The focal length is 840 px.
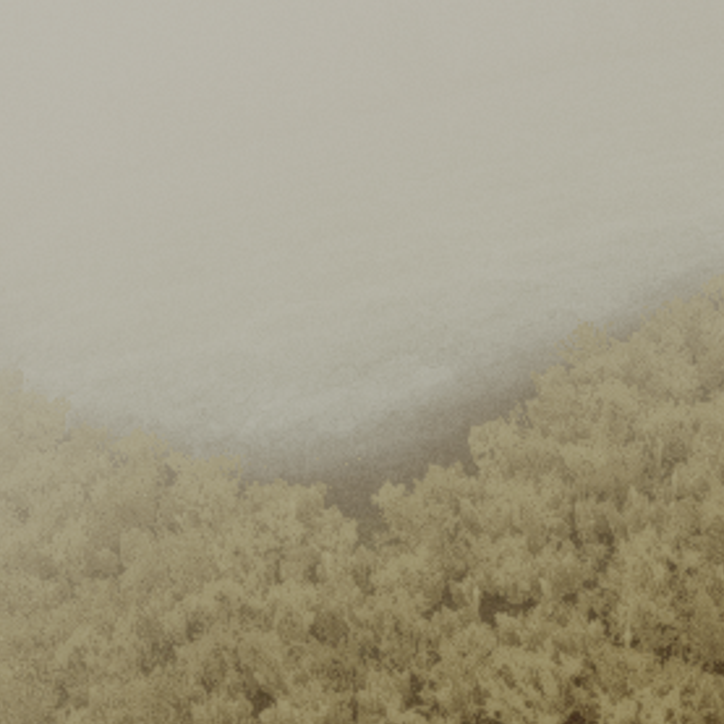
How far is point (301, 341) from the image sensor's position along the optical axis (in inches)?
612

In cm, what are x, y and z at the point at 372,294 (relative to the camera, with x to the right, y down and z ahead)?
(18, -151, 1741)

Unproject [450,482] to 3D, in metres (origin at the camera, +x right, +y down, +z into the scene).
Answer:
(0.84, 1.10, 8.39)

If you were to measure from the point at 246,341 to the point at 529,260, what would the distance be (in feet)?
19.2

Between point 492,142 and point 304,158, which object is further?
point 304,158

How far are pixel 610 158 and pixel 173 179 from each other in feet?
102

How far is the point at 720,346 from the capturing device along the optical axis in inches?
367

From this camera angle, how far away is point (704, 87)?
33.0 meters

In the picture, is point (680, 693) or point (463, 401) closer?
point (680, 693)

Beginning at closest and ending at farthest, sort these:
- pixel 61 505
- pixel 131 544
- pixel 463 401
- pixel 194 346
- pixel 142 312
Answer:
pixel 131 544, pixel 61 505, pixel 463 401, pixel 194 346, pixel 142 312

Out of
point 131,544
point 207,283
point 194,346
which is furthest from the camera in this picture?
point 207,283

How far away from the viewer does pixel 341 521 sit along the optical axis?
8.84 meters

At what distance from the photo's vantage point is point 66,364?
17.5m

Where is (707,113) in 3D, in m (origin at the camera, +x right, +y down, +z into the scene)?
(11.56, -8.50, 28.05)

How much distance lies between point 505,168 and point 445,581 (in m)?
22.3

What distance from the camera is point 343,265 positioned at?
20.6 meters

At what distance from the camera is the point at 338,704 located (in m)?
6.30

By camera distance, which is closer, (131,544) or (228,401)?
(131,544)

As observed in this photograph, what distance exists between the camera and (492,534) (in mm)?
7890
